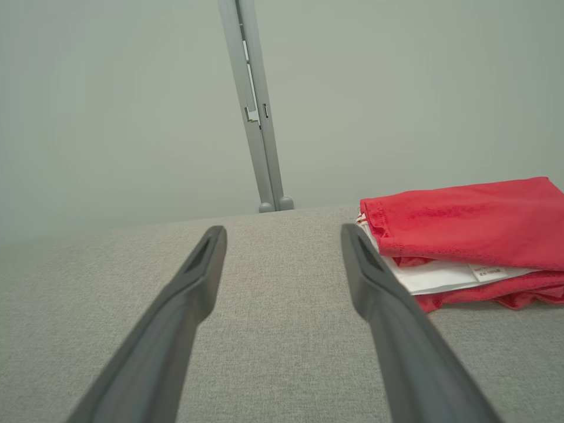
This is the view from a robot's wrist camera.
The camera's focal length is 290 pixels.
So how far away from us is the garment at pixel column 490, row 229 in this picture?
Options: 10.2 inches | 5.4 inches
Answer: 10.2 inches
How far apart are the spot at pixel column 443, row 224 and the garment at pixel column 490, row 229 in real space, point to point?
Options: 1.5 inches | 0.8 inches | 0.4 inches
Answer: 1.5 inches
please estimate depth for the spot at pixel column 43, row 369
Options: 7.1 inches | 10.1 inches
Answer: 10.1 inches
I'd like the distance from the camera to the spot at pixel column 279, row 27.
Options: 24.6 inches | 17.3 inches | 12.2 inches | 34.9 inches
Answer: 24.6 inches
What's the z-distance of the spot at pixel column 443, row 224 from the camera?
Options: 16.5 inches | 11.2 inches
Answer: 11.2 inches
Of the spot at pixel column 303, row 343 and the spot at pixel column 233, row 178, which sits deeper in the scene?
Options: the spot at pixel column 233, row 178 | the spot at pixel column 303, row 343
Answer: the spot at pixel column 233, row 178
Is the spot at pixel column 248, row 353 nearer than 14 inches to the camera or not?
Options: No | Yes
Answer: Yes
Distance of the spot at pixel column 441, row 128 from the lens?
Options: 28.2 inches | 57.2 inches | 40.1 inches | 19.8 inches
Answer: 28.2 inches
